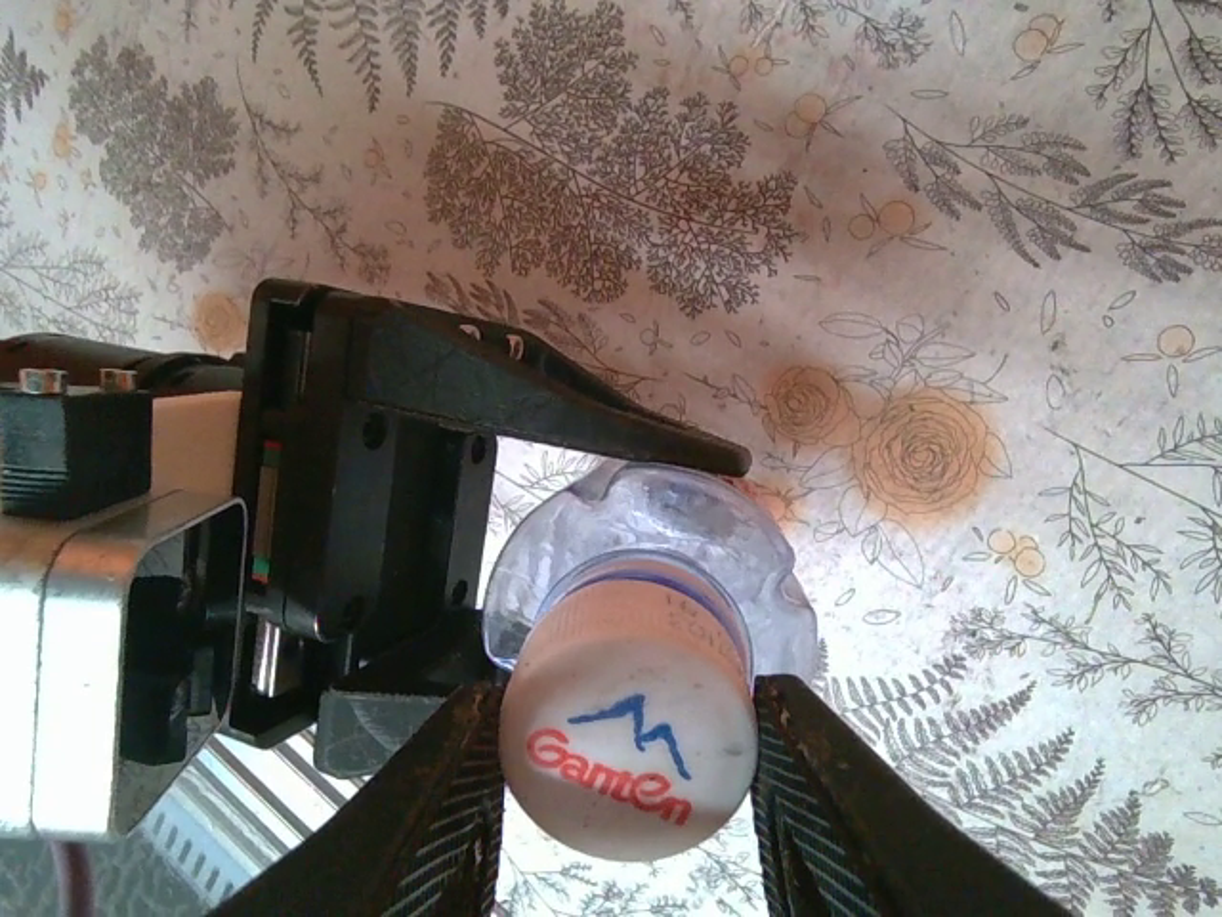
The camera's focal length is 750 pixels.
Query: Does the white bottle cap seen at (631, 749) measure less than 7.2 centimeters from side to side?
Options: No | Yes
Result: Yes
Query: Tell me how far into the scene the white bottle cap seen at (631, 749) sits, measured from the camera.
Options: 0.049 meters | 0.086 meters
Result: 0.086 meters
